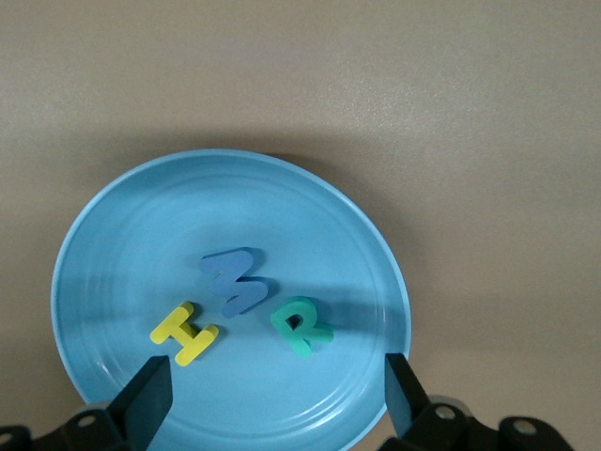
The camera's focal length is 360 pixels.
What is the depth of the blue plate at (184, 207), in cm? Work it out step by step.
Physical size ≈ 19.2 cm
Opposite edges: (52, 300), (408, 300)
Size in pixels = 408 - 52 = 356 px
Depth = focal length * physical size / size in pixels = 360 * 19.2 / 356 = 19.4 cm
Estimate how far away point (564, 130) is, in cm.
18.7
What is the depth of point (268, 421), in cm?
22.8
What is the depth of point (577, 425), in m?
0.224
